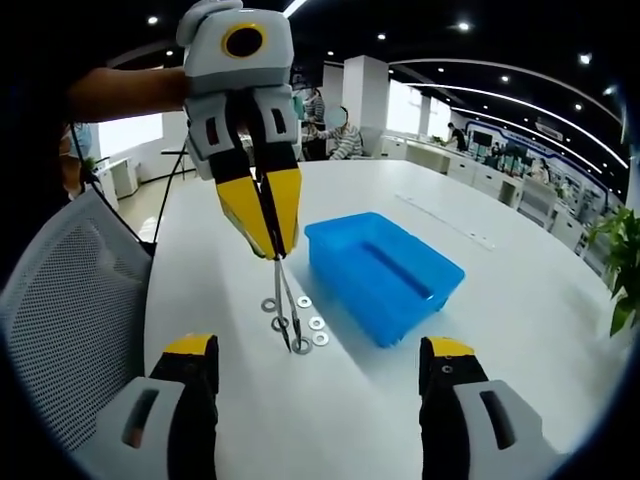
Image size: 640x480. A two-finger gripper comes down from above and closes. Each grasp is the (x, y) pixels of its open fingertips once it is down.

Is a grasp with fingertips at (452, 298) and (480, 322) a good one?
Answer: No

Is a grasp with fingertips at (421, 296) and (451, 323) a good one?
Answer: Yes

